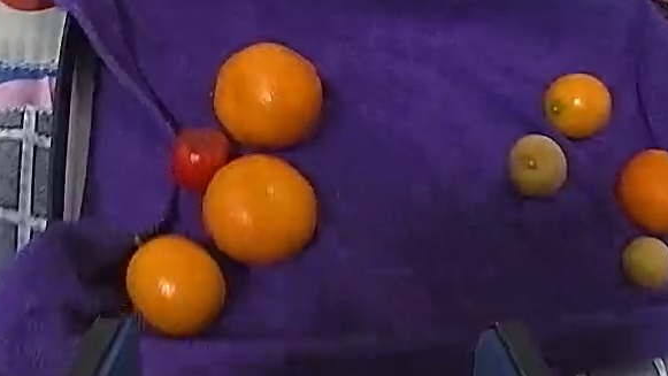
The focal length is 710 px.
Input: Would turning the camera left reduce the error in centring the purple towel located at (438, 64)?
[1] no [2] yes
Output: 1
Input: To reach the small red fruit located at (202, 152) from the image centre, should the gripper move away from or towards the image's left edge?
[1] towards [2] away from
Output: 1
